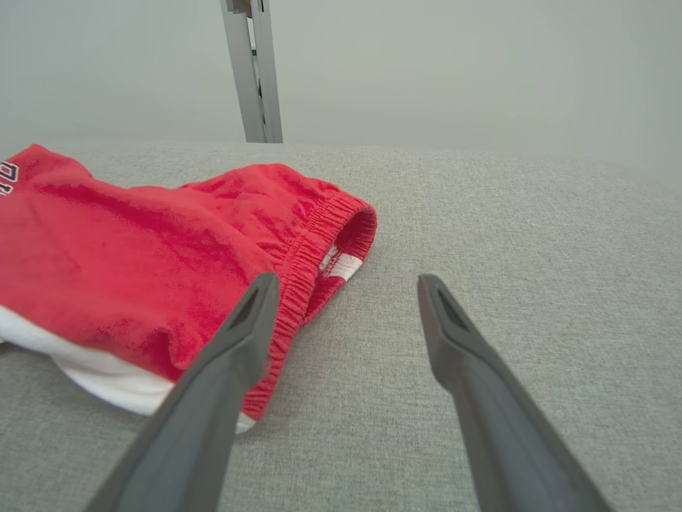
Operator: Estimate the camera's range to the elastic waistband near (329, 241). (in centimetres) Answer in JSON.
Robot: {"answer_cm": 18.2}
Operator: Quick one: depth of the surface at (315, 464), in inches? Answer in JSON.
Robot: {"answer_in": 5.6}
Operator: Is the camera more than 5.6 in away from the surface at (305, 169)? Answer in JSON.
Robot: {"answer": true}
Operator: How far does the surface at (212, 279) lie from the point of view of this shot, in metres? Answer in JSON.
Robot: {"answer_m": 0.162}
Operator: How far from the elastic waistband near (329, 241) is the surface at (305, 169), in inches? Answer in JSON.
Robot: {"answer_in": 6.6}
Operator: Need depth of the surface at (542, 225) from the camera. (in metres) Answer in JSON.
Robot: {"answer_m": 0.266}
